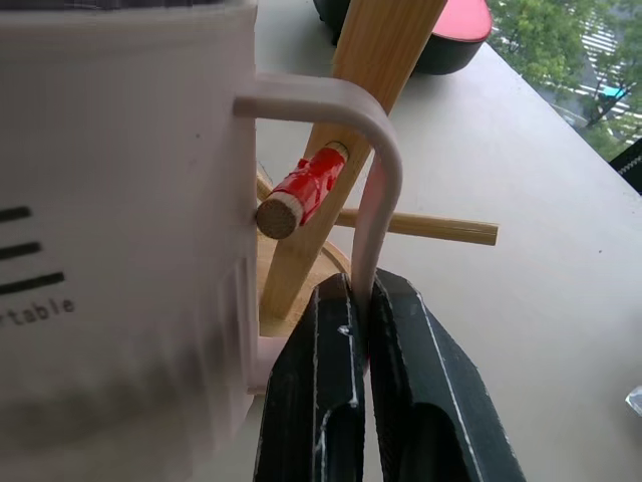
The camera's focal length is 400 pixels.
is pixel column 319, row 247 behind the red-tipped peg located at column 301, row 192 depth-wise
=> yes
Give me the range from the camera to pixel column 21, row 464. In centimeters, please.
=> I'd say 7.9 cm.
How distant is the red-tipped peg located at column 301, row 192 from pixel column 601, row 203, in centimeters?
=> Approximately 42.3 cm.
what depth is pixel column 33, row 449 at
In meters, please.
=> About 0.078 m.
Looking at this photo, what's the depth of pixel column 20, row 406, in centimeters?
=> About 7.1 cm from the camera.
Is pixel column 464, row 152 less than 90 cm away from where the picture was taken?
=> yes
